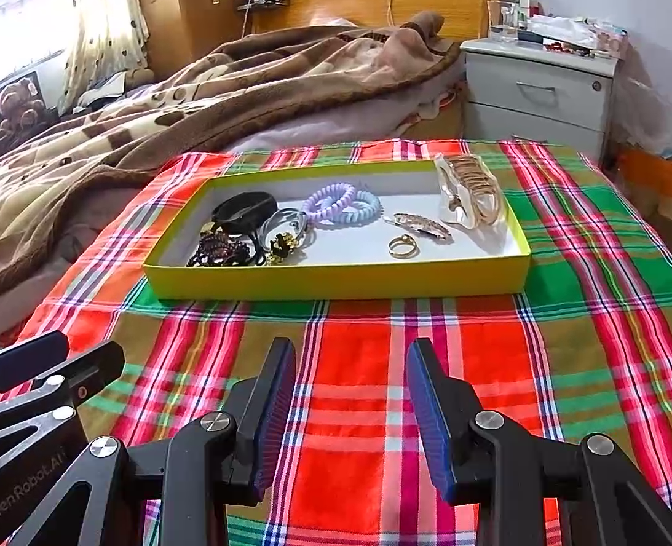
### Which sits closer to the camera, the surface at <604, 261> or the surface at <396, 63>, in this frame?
the surface at <604, 261>

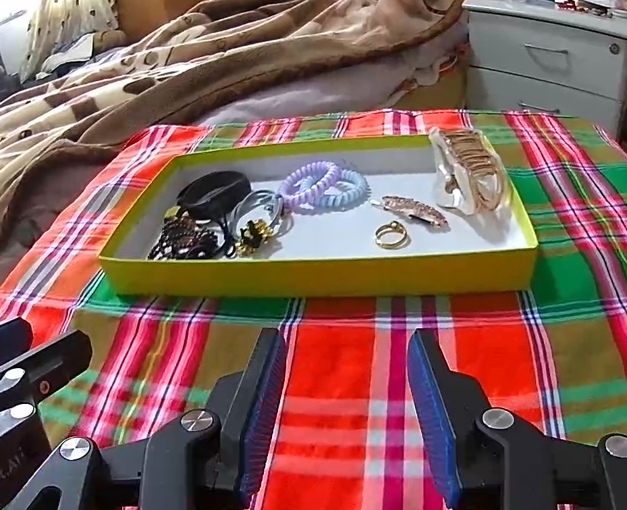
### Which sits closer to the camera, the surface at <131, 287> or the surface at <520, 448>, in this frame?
the surface at <520, 448>

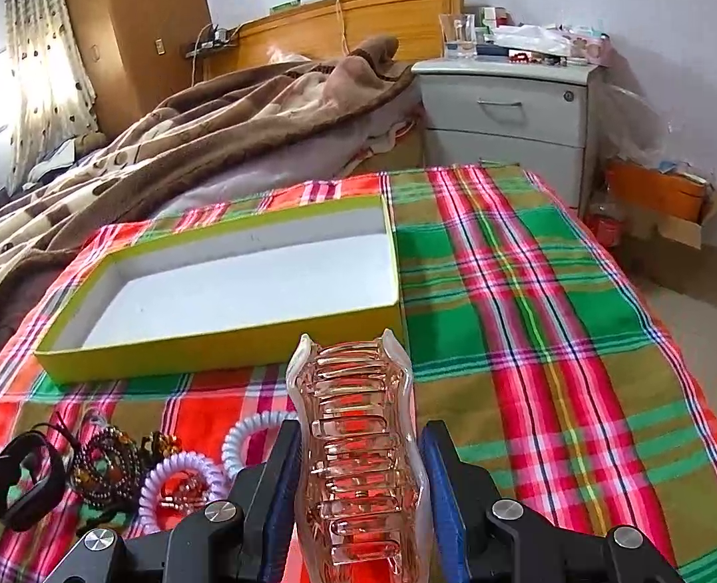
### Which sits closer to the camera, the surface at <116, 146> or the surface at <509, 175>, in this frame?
the surface at <509, 175>

